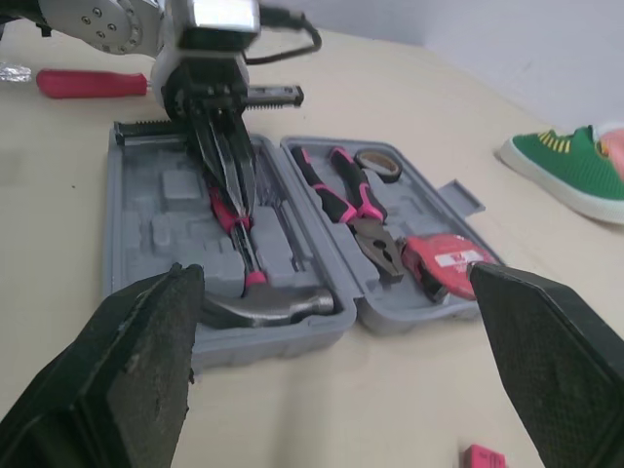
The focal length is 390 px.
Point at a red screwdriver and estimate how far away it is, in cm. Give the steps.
Location: (94, 84)
Opposite edges: (92, 71), (92, 97)
Apparent span = 97 − 71 = 26 px
Actual span ≈ 2.2 cm
Depth = focal length × actual span ÷ apparent span = 390 × 2.2 ÷ 26 = 33.0 cm
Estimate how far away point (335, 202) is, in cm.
26.7
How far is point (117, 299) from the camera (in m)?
0.071
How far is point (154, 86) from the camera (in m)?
0.269
